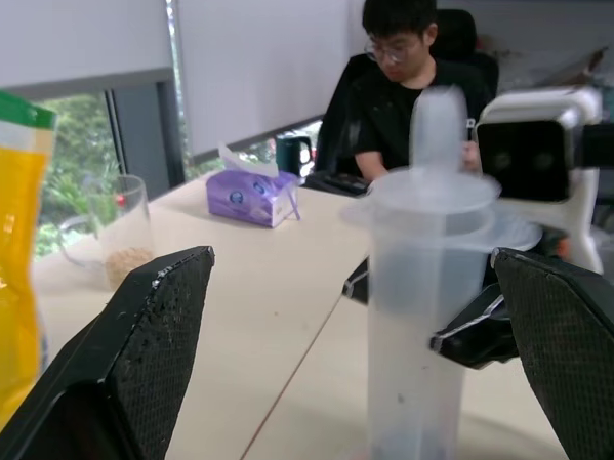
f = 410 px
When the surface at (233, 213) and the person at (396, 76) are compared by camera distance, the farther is the person at (396, 76).
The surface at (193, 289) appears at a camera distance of 3.4 inches.
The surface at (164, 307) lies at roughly 2.8 inches from the camera.
